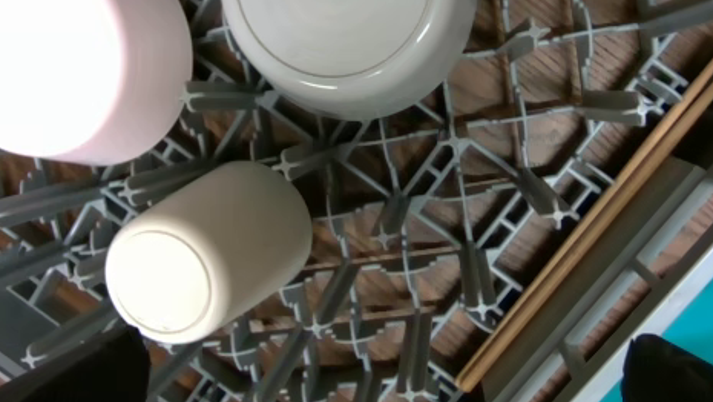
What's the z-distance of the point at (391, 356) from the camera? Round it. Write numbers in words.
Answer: thirty-two centimetres
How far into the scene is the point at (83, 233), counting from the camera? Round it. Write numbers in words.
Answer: thirty-four centimetres
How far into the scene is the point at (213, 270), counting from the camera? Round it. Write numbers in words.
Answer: twenty centimetres
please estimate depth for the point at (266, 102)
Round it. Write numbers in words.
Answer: twenty-nine centimetres
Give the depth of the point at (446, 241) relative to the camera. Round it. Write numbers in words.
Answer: thirty centimetres
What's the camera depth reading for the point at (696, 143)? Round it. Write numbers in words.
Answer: twenty-four centimetres
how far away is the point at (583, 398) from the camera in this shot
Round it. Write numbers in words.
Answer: twenty-one centimetres
